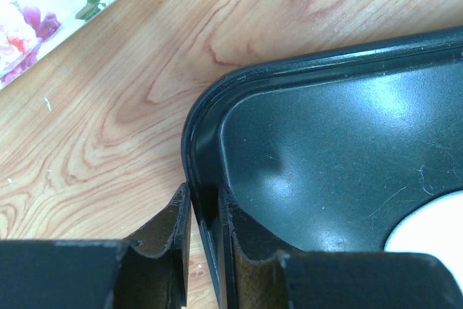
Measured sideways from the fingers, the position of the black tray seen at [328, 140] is 62 mm right.
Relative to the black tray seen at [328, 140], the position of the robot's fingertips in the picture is lower.
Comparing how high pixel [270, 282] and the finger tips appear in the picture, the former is lower.
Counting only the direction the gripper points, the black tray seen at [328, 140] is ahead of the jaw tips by 15 mm.
